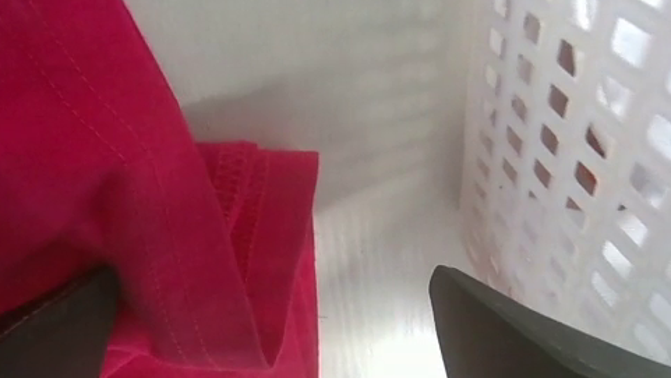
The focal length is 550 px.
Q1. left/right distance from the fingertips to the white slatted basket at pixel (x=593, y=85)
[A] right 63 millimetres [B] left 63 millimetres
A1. A

